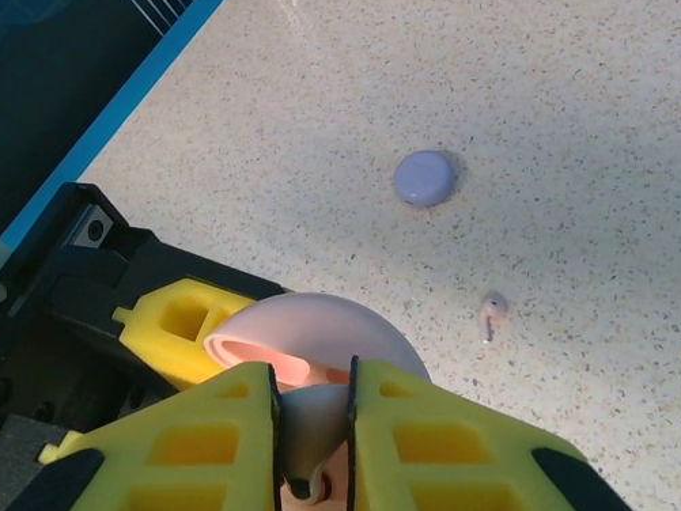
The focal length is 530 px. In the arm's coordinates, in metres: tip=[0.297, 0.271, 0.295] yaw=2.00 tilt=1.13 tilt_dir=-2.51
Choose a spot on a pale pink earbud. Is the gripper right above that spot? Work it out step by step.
Pale pink earbud: at (306, 423)
Going straight down, the gripper lands at: (314, 392)
Offset right in the image: about 0.001 m
Offset up in the image: about -0.007 m
Image right, in the arm's axes = (cos(yaw), sin(yaw)) = (cos(2.00), sin(2.00)) = (-0.416, 0.909)
Image up, in the arm's axes = (-sin(yaw), cos(yaw)) = (-0.909, -0.416)
Move = offset right * image right + offset up * image up = 0.001 * (-0.416, 0.909) + (-0.007) * (-0.909, -0.416) = (0.006, 0.004) m
New position = tip + move = (0.297, 0.271) + (0.006, 0.004) = (0.303, 0.275) m
Distance to move = sqrt(0.006^2 + 0.004^2) = 0.007 m
Lined up (within 0.02 m)? 0.007 < 0.02, so yes
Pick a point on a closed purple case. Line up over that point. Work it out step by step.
Closed purple case: at (424, 178)
Going straight down, the gripper lands at: (314, 392)
Offset right in the image: about -0.013 m (measured in the arm's xy plane; from this camera angle, the point appears right of the landing spot)
Offset up in the image: about 0.234 m
Image right, in the arm's axes = (cos(yaw), sin(yaw)) = (cos(2.00), sin(2.00)) = (-0.416, 0.909)
Image up, in the arm's axes = (-sin(yaw), cos(yaw)) = (-0.909, -0.416)
Move = offset right * image right + offset up * image up = -0.013 * (-0.416, 0.909) + 0.234 * (-0.909, -0.416) = (-0.207, -0.109) m
New position = tip + move = (0.297, 0.271) + (-0.207, -0.109) = (0.090, 0.162) m
Distance to move = sqrt((-0.207)^2 + (-0.109)^2) = 0.234 m
Lined up to begin with (within 0.02 m)? 0.234 >= 0.02, so no
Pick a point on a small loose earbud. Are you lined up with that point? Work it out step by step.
Small loose earbud: at (492, 317)
Going straight down, the gripper lands at: (314, 392)
Offset right in the image: about 0.014 m
Offset up in the image: about 0.120 m
Image right, in the arm's axes = (cos(yaw), sin(yaw)) = (cos(2.00), sin(2.00)) = (-0.416, 0.909)
Image up, in the arm's axes = (-sin(yaw), cos(yaw)) = (-0.909, -0.416)
Move = offset right * image right + offset up * image up = 0.014 * (-0.416, 0.909) + 0.120 * (-0.909, -0.416) = (-0.115, -0.037) m
New position = tip + move = (0.297, 0.271) + (-0.115, -0.037) = (0.182, 0.234) m
Distance to move = sqrt((-0.115)^2 + (-0.037)^2) = 0.121 m
Lined up (within 0.02 m)? 0.121 >= 0.02, so no
